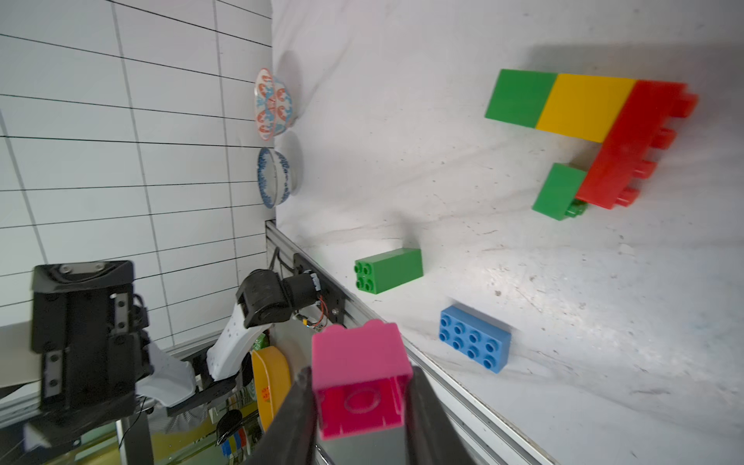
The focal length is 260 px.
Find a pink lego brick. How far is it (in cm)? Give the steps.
Pixel: (362, 372)
Edges: (312, 385), (412, 369)
Apparent size = √((412 − 312)² + (385 − 369)²) = 101 px
Real size ≈ 3.1 cm
Distance from the camera = focal length × real size / apparent size = 260 × 3.1 / 101 = 8.0 cm
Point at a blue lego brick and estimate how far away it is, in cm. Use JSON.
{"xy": [476, 338], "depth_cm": 24.2}
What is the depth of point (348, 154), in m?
0.40
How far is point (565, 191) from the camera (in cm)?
16.8
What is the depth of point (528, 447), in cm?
24.0
